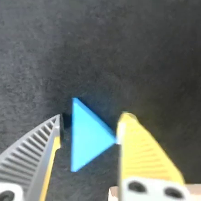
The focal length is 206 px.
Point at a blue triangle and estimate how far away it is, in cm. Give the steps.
Location: (87, 134)
Edges: (71, 134), (114, 135)
Apparent size = √((114 - 71)² + (135 - 134)²) = 43 px
Physical size ≈ 2.3 cm
Depth = focal length · physical size / apparent size = 206 · 2.3 / 43 = 11.0 cm
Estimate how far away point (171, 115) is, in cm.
10.1
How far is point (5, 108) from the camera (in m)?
0.101
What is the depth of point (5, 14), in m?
0.081
